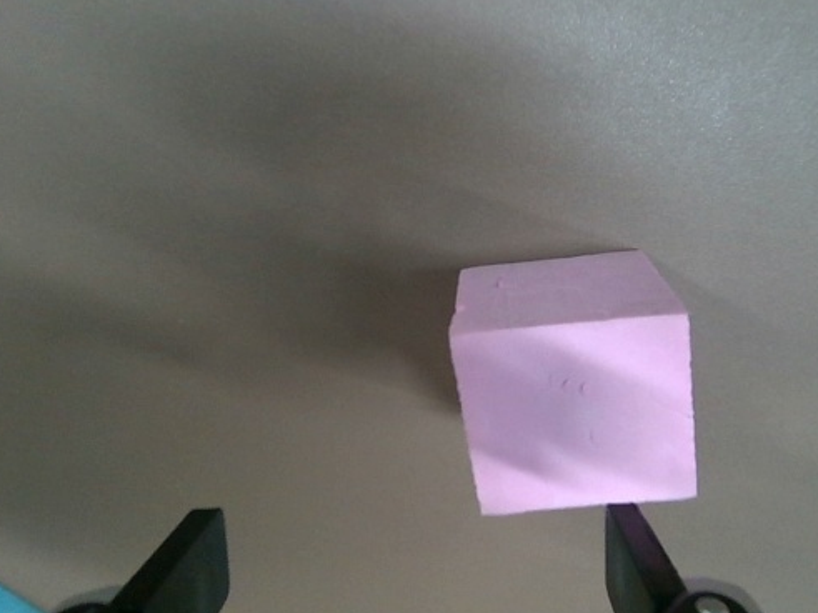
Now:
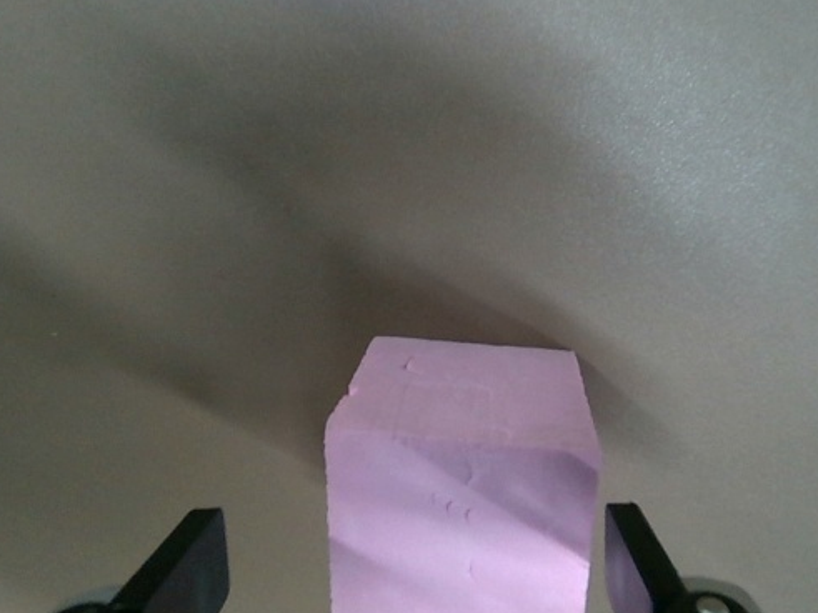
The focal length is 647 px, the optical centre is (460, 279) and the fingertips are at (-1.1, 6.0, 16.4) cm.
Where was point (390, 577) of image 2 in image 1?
[523, 456]
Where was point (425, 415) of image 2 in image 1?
[529, 313]
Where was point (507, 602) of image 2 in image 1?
[627, 460]
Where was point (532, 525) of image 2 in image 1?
[638, 387]
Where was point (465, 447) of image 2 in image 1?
[571, 331]
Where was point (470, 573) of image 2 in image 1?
[591, 440]
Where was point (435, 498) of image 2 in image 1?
[552, 379]
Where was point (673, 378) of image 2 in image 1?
[734, 257]
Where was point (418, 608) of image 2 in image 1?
[552, 480]
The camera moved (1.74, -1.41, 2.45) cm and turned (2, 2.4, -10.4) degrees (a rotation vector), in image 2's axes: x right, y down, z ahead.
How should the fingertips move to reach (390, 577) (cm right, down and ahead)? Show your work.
Match in image 1: (523, 456)
Lens distortion: small
Without the rotation = (523, 456) rotated by (-2, -2.4, 10.4) degrees = (461, 486)
Disparity in y = 486 - 577 = -91 px
Pixels from centre = 486 - 279 = 207 px
Depth = (focal length * move down - pixels from centre * move ahead) / disparity = (647 * (-1.41) - 207 * 2.45) / (-91) = (-912.27 - 507.15) / (-91) = -1419.42 / (-91) = 15.6 cm
Right of the camera = (x - centre x) * depth / focal length = (390 - 460) * 15.6 / 647 = -1.7 cm
Down from the camera = (y - centre y) * depth / focal length = (577 - 279) * 15.6 / 647 = 7.2 cm
Offset = (right, down, depth) - fingertips = (-1.7, 7.2, 15.6) - (-1.1, 6.0, 16.4) = (-0.6, 1.2, -0.8) cm
Would closing now pinch that exact spot? maybe
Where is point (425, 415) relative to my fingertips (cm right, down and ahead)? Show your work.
Match in image 1: (529, 313)
Lens distortion: small
Without the rotation = (529, 313) rotated by (-2, -2.4, 10.4) degrees = (493, 345)
Disparity in y = 345 - 415 = -70 px
Pixels from centre = 345 - 279 = 66 px
Depth = (focal length * move down - pixels from centre * move ahead) / disparity = (647 * (-1.41) - 66 * 2.45) / (-70) = (-912.27 - 161.7) / (-70) = -1073.97 / (-70) = 15.3 cm
Right of the camera = (x - centre x) * depth / focal length = (425 - 460) * 15.3 / 647 = -0.8 cm
Down from the camera = (y - centre y) * depth / focal length = (415 - 279) * 15.3 / 647 = 3.2 cm
Offset = (right, down, depth) - fingertips = (-0.8, 3.2, 15.3) - (-1.1, 6.0, 16.4) = (0.3, -2.8, -1.1) cm
Would closing now pinch that exact spot? no
